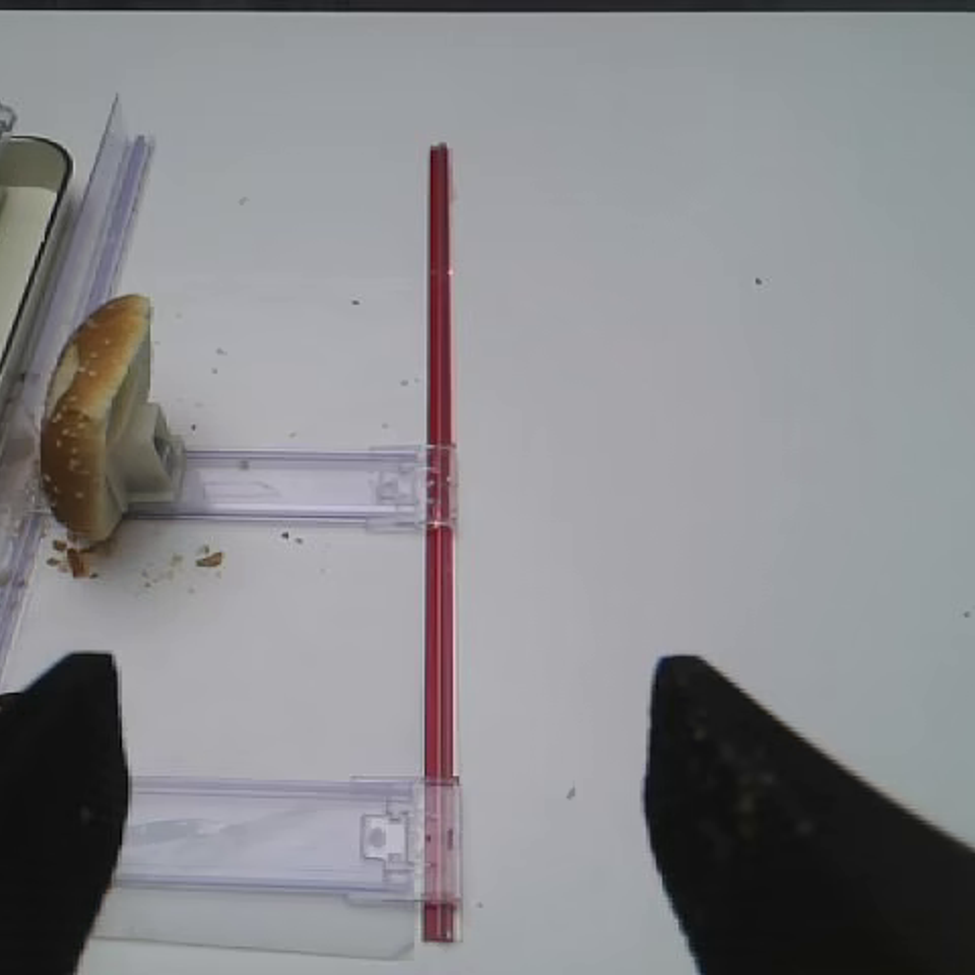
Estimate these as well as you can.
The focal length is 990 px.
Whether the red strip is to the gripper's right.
Yes.
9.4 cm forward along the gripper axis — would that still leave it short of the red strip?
Yes.
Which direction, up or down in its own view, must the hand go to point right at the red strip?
Nudge it down.
